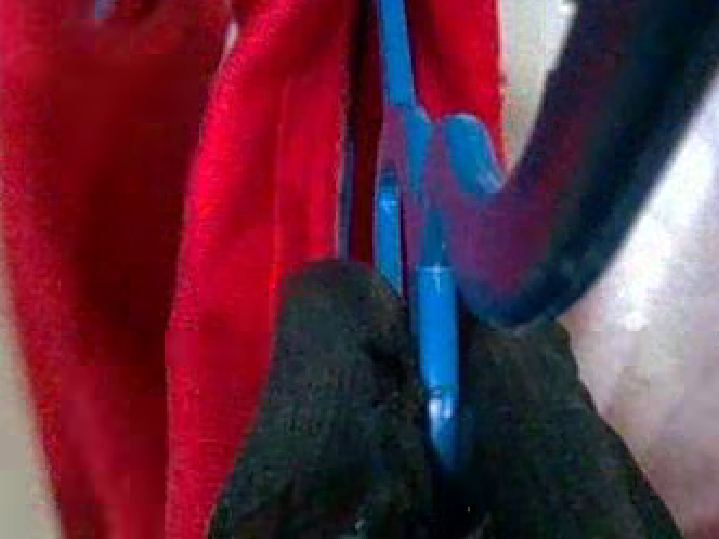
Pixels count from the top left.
How far is point (x=328, y=150) from me, looking through this camera? Measure in millimetres. Just the number. Answer: 143
How far is point (x=488, y=462) from me, looking through this camera? Measure in millimetres. Just the number. Answer: 66
How far is point (x=403, y=33) from me, looking through this camera? Measure in millimetres. Just the number. Answer: 127
How far is point (x=466, y=401) from me, looking through this camera? Measure in millimetres. Just the number. Answer: 72
How far is point (x=325, y=334) from me, looking through this camera? Measure in millimetres. Just the number. Answer: 74
How far is point (x=445, y=429) from me, looking through this camera? Measure in millimetres. Just the number. Answer: 72
Tell me how far into the scene point (x=258, y=481) sits, measured from the camera. Measure in millimetres. Just the number. Answer: 64
